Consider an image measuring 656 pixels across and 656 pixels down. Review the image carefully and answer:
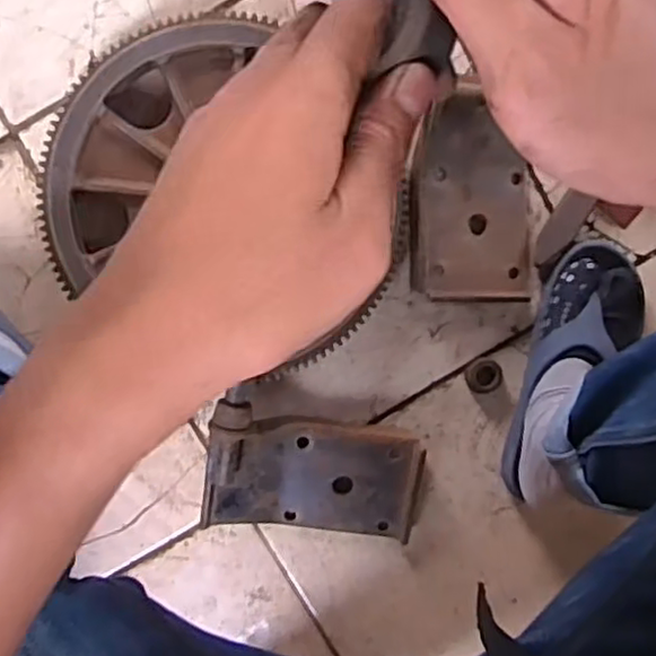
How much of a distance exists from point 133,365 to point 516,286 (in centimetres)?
57.7

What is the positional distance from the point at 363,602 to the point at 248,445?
7.95 inches

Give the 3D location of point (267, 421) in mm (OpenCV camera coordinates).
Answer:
(-57, 88, 688)

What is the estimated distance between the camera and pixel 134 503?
2.306ft

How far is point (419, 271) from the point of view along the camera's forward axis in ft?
2.303

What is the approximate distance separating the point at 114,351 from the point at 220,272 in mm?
35

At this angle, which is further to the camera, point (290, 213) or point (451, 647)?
point (451, 647)

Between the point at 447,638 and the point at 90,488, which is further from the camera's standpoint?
the point at 447,638

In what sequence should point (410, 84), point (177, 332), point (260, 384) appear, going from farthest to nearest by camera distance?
1. point (260, 384)
2. point (410, 84)
3. point (177, 332)

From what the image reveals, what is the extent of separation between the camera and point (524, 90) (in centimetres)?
19.4

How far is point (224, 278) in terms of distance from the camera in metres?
0.192

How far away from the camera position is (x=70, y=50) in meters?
0.703

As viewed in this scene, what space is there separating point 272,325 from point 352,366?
0.512 metres

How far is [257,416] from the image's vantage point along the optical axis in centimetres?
68.7

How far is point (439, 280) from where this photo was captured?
0.697 metres

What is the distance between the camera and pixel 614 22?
0.609 feet

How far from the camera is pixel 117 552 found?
70.3 cm

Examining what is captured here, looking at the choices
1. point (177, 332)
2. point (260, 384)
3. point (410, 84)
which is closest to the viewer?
point (177, 332)

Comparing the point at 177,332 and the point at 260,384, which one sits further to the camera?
the point at 260,384

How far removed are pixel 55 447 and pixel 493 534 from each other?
617 mm

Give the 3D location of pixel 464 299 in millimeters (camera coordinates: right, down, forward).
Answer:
(129, -26, 708)

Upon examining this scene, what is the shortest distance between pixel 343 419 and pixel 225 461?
125 mm

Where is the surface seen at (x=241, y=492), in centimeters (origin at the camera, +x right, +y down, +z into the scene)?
(-8.1, 15.4, 68.2)
